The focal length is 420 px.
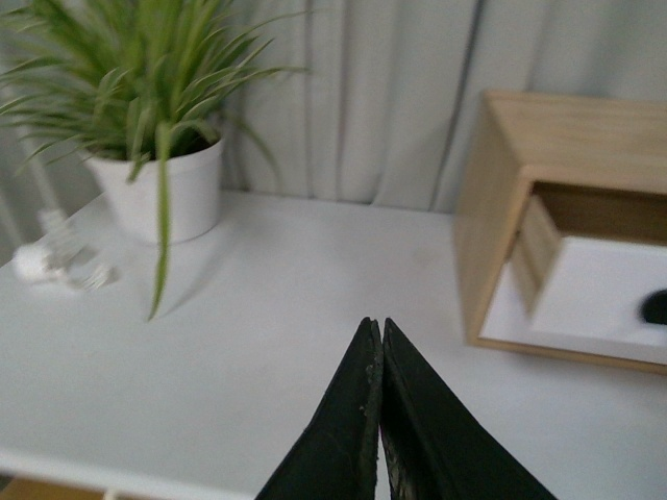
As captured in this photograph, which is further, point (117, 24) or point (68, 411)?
point (117, 24)

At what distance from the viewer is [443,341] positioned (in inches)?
17.98

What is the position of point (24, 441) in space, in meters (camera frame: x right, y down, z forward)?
(-0.260, 0.156, 0.348)

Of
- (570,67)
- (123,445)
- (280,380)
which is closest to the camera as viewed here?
(123,445)

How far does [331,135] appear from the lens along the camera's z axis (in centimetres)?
63.4

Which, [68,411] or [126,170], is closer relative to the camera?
[68,411]

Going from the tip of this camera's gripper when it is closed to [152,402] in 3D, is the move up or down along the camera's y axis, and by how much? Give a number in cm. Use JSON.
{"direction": "down", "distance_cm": 11.4}

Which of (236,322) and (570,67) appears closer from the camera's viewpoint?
(236,322)

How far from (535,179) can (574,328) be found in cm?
12.1

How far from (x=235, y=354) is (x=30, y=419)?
7.21 inches

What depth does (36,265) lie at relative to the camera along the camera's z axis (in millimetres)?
491

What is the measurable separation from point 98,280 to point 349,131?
0.40 meters

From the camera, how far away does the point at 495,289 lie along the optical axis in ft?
1.30

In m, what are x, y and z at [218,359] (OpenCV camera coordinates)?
(-0.118, 0.107, 0.426)

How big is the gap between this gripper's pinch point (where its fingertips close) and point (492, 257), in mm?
316

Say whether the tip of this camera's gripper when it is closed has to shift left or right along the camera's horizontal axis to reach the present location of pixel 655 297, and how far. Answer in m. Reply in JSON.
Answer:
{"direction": "right", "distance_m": 0.203}

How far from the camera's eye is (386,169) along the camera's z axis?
651 mm

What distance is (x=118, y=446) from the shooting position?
0.35m

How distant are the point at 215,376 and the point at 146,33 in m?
0.39

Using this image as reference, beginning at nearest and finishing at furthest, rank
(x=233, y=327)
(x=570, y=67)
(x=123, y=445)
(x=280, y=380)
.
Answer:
(x=123, y=445), (x=280, y=380), (x=233, y=327), (x=570, y=67)

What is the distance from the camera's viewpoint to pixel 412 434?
6.9 centimetres

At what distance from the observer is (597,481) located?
337 millimetres

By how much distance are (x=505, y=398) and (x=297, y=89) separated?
476 mm

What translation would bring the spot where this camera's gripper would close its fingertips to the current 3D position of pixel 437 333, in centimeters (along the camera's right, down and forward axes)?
(10.7, 6.6, 36.4)

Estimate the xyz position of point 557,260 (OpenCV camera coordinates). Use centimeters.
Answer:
(14.9, 0.3, 27.5)

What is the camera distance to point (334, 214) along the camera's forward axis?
68.0 cm

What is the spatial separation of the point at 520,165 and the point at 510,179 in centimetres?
2.5
